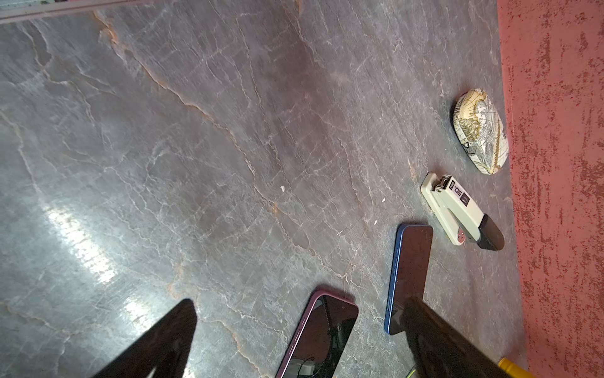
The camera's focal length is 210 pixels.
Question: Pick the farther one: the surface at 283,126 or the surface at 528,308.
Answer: surface at 528,308

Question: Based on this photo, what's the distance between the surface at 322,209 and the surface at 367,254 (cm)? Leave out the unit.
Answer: 9

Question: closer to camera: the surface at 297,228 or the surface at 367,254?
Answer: surface at 297,228

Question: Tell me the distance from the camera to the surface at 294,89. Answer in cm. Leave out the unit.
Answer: 20

